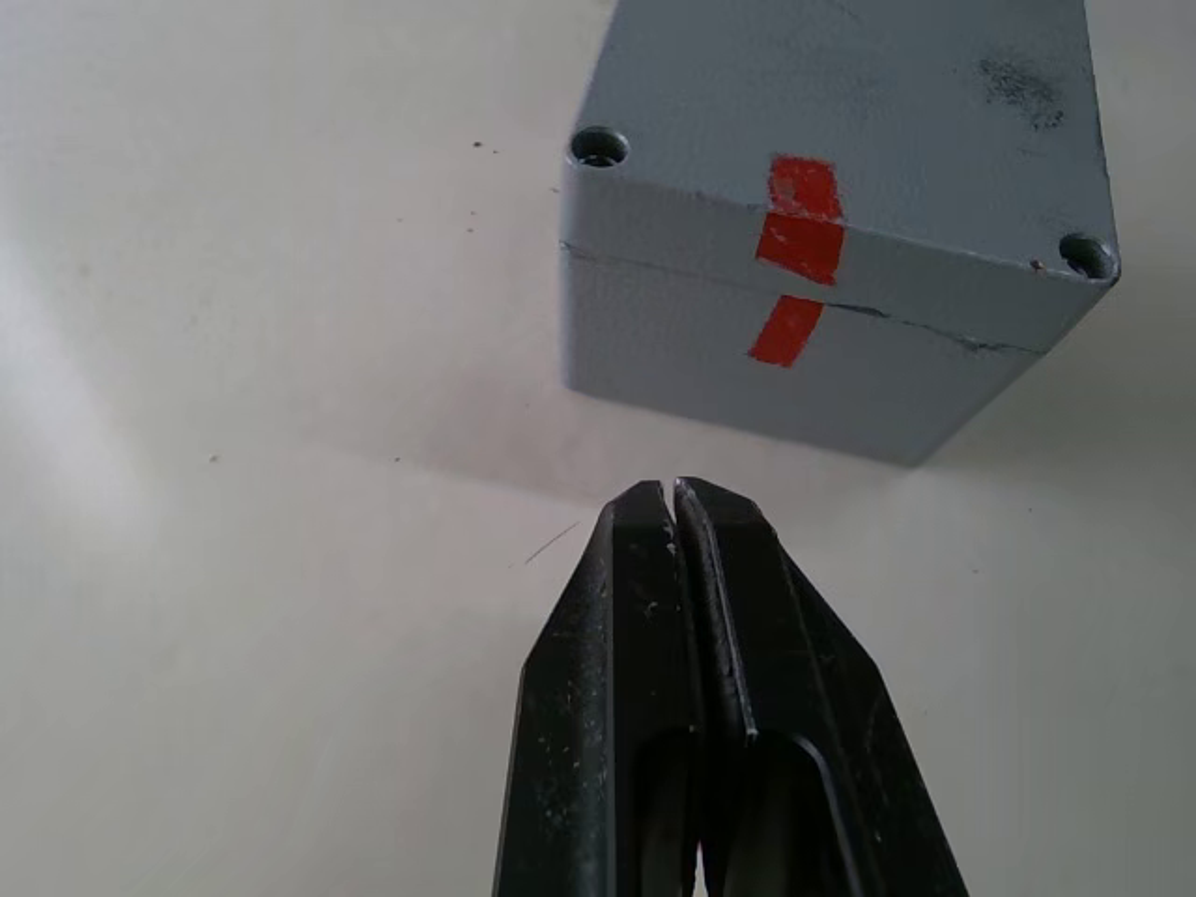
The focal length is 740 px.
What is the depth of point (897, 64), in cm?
11.8
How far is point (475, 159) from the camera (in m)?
0.183
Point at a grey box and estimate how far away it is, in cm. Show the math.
Location: (836, 223)
Opposite edges: (563, 231), (1114, 231)
Size in the image = 1114 - 563 = 551 px
Actual size ≈ 7.9 cm
Distance from the camera = focal length × actual size / size in the image = 740 × 7.9 / 551 = 10.6 cm
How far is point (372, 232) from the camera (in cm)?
17.1
